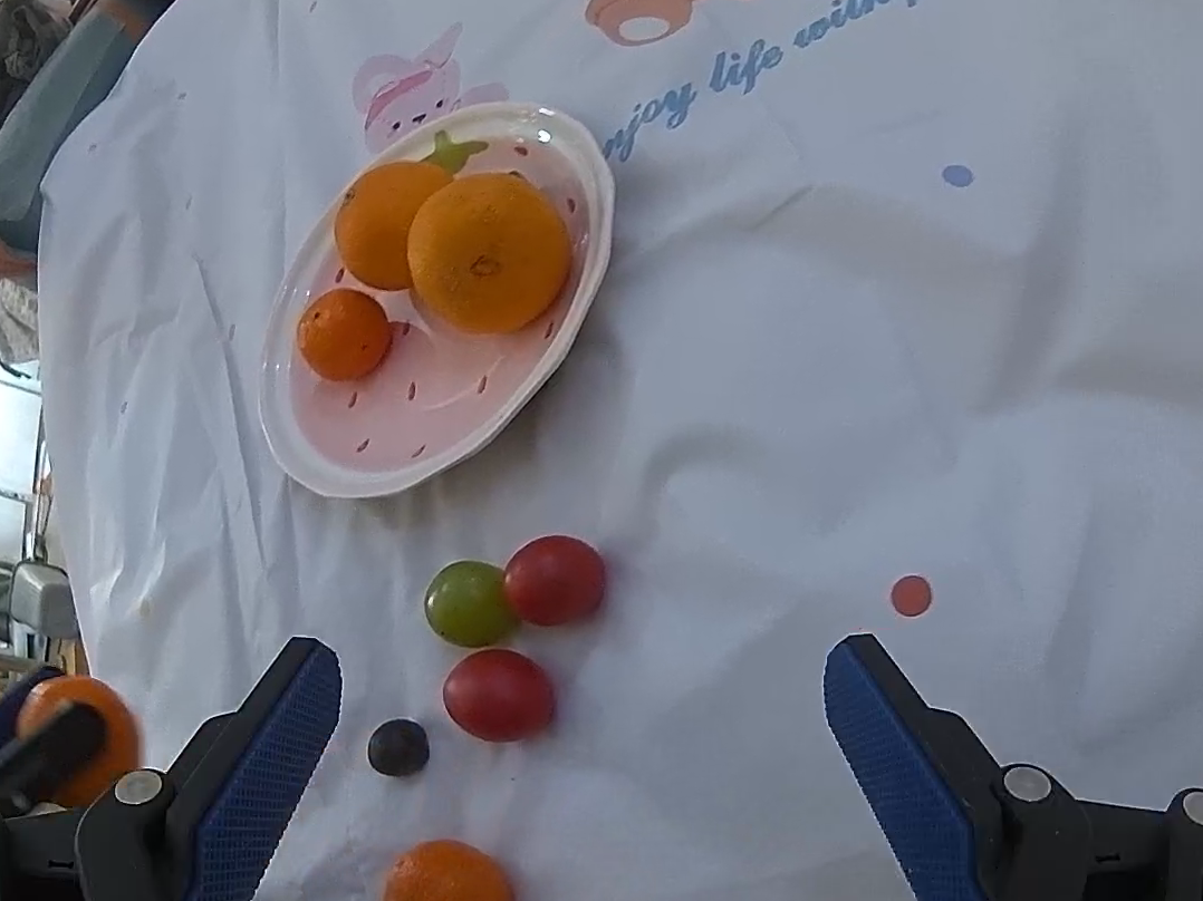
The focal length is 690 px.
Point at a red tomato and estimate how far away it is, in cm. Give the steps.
Pixel: (556, 575)
Opposite edges: (503, 580), (605, 580)
Size in pixels = 605 - 503 = 102 px
Physical size ~ 3.3 cm
Distance from the camera = focal length * physical size / size in pixels = 690 * 3.3 / 102 = 22.3 cm
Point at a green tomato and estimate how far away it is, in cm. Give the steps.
Pixel: (463, 606)
Opposite edges: (455, 562), (479, 646)
Size in pixels = sqrt((479 - 455)**2 + (646 - 562)**2) = 87 px
Physical size ~ 3.1 cm
Distance from the camera = focal length * physical size / size in pixels = 690 * 3.1 / 87 = 24.6 cm
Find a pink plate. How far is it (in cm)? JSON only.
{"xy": [444, 389], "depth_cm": 29.3}
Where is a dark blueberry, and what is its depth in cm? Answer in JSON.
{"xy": [395, 747], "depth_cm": 23.6}
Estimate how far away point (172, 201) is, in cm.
47.2
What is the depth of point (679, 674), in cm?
19.6
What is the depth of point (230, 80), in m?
0.480
